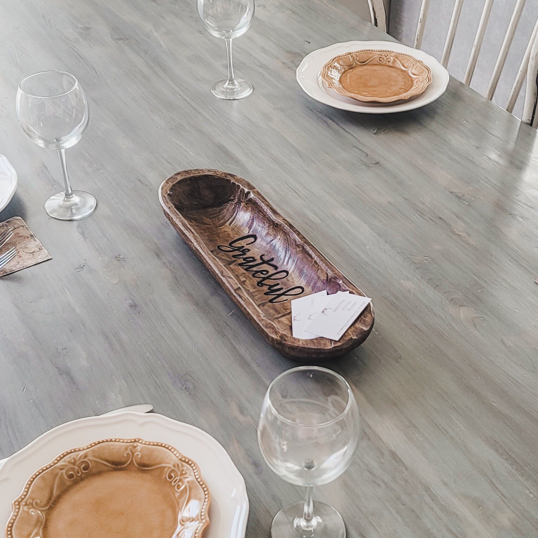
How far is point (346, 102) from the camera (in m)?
1.36
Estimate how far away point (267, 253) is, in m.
0.94
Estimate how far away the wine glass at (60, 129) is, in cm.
101.1
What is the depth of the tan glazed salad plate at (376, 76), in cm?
138.1
